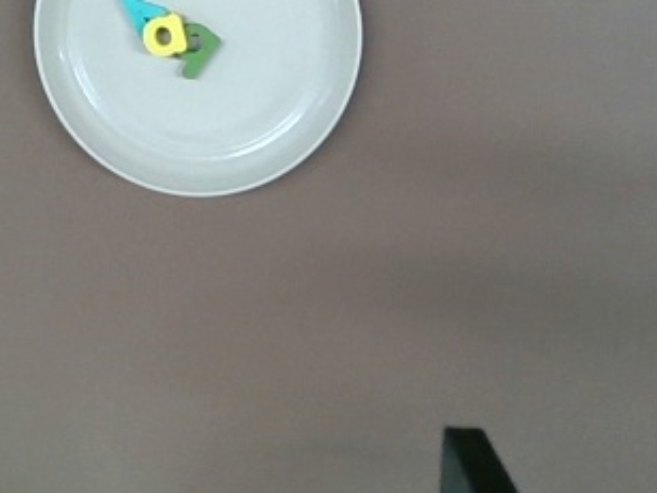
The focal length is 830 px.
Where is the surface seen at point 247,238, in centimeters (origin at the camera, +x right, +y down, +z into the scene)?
(-5.6, -0.6, 56.3)

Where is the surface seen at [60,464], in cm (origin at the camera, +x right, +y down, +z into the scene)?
(-19.9, 16.0, 62.1)

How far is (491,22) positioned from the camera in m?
0.521

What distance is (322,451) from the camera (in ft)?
2.086

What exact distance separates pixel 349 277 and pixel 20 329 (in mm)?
233

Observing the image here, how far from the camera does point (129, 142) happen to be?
520 millimetres

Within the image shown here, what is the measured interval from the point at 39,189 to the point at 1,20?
0.114m

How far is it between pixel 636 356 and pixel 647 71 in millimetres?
208

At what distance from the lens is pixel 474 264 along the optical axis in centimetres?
58.6

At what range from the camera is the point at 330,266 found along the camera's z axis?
22.71 inches

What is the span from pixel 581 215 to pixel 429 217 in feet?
0.341

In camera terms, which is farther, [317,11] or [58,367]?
[58,367]

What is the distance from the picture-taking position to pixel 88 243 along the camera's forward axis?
21.83 inches

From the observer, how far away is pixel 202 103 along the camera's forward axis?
52.1 cm

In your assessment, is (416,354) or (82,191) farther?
(416,354)

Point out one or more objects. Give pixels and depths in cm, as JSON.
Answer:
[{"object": "beige plate", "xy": [277, 108], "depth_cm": 52.5}, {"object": "dark green stem-and-bowl letter", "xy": [197, 56], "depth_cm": 50.4}]

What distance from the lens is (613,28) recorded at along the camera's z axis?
1.741 ft

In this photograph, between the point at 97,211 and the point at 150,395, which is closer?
the point at 97,211
